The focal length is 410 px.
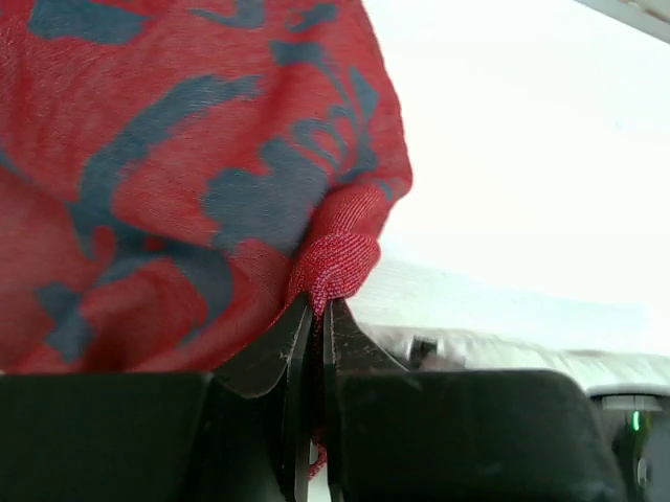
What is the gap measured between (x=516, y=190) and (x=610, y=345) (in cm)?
24.6

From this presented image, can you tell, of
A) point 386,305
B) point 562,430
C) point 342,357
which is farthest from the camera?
point 386,305

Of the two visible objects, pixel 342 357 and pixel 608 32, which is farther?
pixel 608 32

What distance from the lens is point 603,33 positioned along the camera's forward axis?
1.553 feet

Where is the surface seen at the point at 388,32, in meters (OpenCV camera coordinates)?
(0.049, -0.215, 0.390)

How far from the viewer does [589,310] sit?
50.0 cm

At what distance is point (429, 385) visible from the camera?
0.109ft

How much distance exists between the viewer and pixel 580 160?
47.9 centimetres

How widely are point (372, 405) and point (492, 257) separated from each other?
17.47 inches

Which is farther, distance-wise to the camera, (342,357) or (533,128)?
(533,128)

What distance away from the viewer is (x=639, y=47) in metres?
0.492

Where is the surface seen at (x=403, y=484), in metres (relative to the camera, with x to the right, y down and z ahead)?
(0.005, 0.016, 0.029)

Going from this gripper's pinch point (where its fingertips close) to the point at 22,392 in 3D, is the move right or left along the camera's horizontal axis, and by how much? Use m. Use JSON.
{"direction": "left", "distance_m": 0.020}

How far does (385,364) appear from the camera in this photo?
8.3 centimetres

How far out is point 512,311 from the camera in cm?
45.4

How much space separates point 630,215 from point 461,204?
25.6 cm

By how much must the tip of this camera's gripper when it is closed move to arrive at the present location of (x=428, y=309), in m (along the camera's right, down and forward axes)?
(0.098, 0.037, 0.266)

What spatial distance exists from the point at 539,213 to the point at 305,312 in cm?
42.2

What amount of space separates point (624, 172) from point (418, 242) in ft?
0.998

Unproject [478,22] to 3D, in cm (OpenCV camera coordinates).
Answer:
(14.6, -24.3, 42.0)

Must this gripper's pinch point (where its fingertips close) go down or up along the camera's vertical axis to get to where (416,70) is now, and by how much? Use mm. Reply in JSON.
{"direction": "up", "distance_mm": 200}

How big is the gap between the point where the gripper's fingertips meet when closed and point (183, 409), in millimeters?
117

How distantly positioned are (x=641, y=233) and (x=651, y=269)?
5.3cm

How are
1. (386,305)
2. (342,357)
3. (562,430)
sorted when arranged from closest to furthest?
(562,430) → (342,357) → (386,305)

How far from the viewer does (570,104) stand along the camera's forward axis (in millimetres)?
467

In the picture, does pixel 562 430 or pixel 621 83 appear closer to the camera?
pixel 562 430

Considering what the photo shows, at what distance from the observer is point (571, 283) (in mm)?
486
